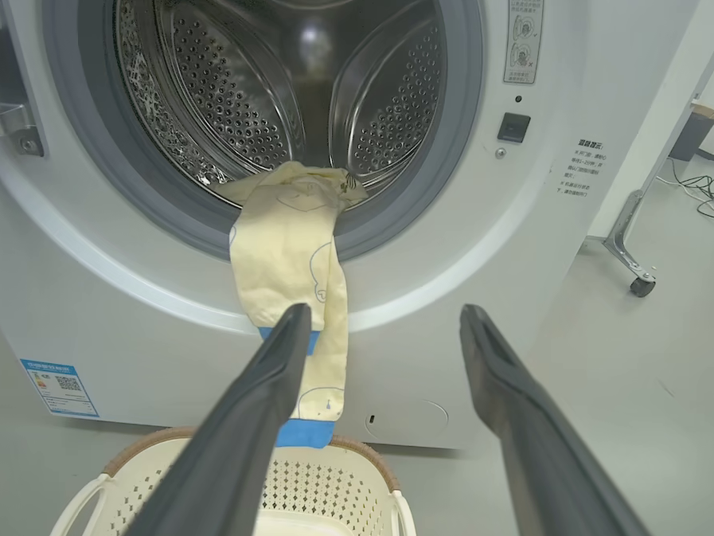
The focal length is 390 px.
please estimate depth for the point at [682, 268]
The point at [682, 268] sits about 116.5cm away.
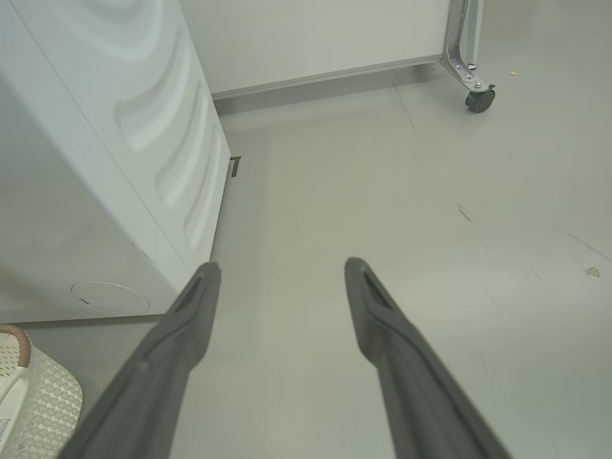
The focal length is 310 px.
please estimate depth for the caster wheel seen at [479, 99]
The caster wheel seen at [479, 99] sits about 76.8cm away.
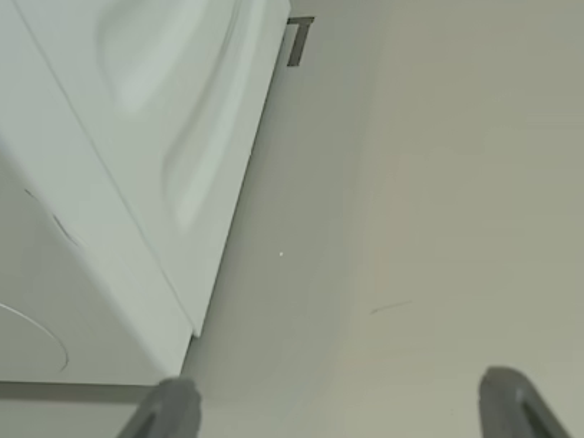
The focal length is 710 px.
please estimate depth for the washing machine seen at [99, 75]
The washing machine seen at [99, 75] sits about 36.8cm away.
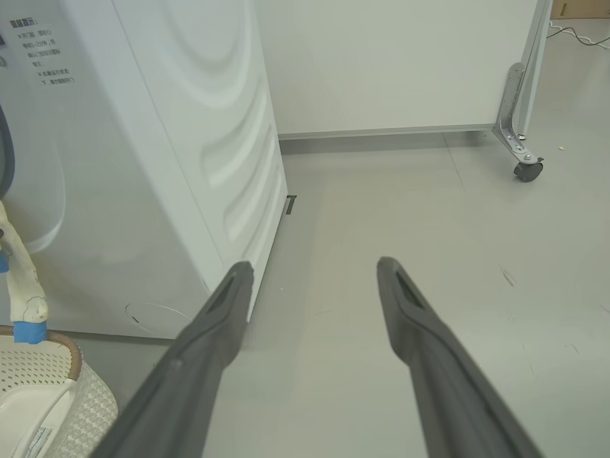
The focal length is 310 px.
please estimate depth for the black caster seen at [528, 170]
The black caster seen at [528, 170] sits about 75.5cm away.
